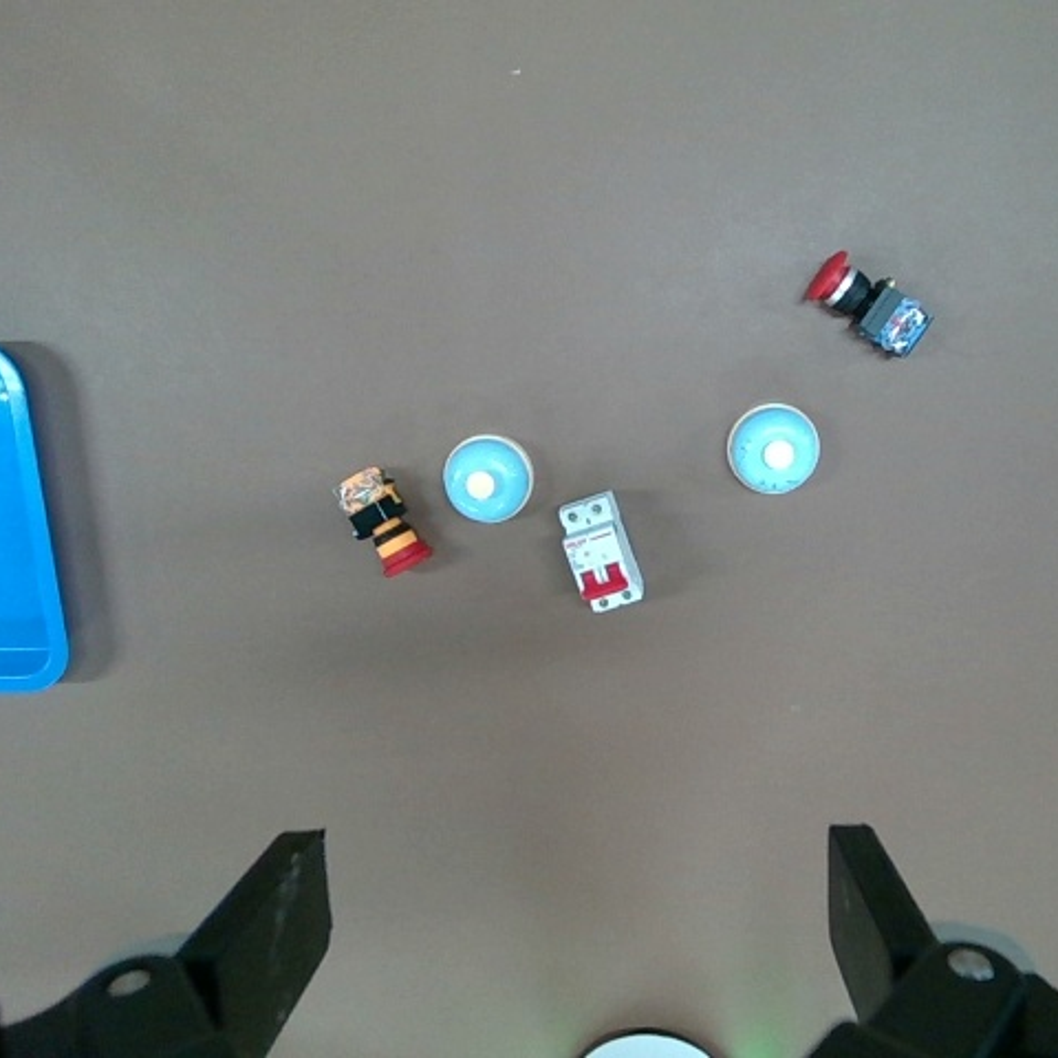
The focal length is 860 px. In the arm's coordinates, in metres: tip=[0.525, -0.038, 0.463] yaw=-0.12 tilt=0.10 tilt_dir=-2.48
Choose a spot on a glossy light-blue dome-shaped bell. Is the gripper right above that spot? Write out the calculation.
Glossy light-blue dome-shaped bell: pixel (488, 474)
Going straight down, the gripper lands at: (659, 493)
Offset right in the image ≈ -0.115 m
Offset up in the image ≈ 0.019 m
Image right, in the arm's axes = (cos(yaw), sin(yaw)) = (cos(-0.12), sin(-0.12)) = (0.993, -0.120)
Image up, in the arm's axes = (-sin(yaw), cos(yaw)) = (0.120, 0.993)
Move = offset right × image right + offset up × image up = -0.115 × (0.993, -0.120) + 0.019 × (0.120, 0.993) = (-0.112, 0.033) m
New position = tip + move = (0.525, -0.038) + (-0.112, 0.033) = (0.413, -0.005) m
Length of the move = √((-0.112)² + 0.033²) = 0.117 m
Lined up (within 0.02 m)? 0.117 ≥ 0.02, so no
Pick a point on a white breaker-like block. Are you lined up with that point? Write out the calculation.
White breaker-like block: pixel (596, 541)
Going straight down, the gripper lands at: (659, 493)
Offset right in the image ≈ -0.040 m
Offset up in the image ≈ -0.023 m
Image right, in the arm's axes = (cos(yaw), sin(yaw)) = (cos(-0.12), sin(-0.12)) = (0.993, -0.120)
Image up, in the arm's axes = (-sin(yaw), cos(yaw)) = (0.120, 0.993)
Move = offset right × image right + offset up × image up = -0.040 × (0.993, -0.120) + (-0.023) × (0.120, 0.993) = (-0.042, -0.018) m
New position = tip + move = (0.525, -0.038) + (-0.042, -0.018) = (0.483, -0.056) m
Length of the move = √((-0.042)² + (-0.018)²) = 0.046 m
Lined up (within 0.02 m)? 0.046 ≥ 0.02, so no
